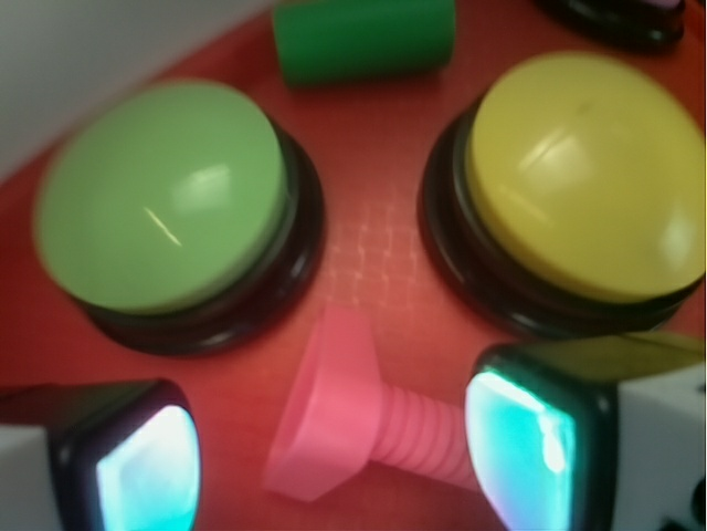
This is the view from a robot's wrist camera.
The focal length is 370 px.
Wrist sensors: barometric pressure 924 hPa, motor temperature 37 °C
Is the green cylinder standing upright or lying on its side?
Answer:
Lying on its side
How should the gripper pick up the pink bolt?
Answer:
Close the fingers gently across its wide head, keeping clear of the buttons nearby.
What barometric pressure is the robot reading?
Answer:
924 hPa
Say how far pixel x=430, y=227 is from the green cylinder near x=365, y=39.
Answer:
Somewhere around 67 millimetres.
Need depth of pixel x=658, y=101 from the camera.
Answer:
Somewhere near 88 millimetres.
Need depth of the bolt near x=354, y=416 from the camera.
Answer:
It's about 65 millimetres away.
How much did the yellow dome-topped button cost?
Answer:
Can't tell from the photo
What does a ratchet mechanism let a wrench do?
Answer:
Turn freely one way, grip the other
